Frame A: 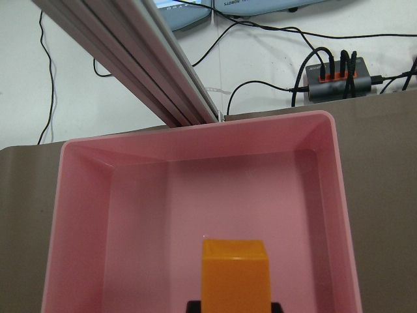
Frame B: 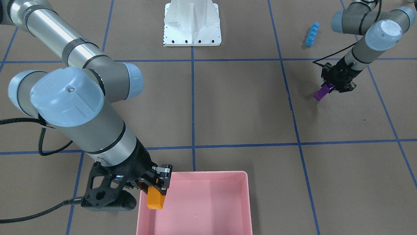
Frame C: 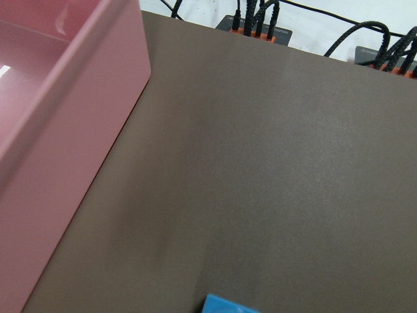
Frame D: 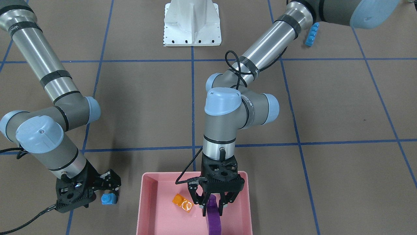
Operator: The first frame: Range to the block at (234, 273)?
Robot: 14.0 cm
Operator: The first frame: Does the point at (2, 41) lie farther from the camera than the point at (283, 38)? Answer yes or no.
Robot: Yes
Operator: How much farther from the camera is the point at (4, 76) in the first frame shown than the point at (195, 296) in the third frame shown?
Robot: 56.5 cm
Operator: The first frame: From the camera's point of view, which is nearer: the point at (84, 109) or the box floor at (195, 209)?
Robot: The box floor at (195, 209)
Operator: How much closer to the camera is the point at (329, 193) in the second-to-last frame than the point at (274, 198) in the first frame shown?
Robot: 16.9 cm
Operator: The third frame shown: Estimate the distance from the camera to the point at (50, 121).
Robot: 15.0 cm
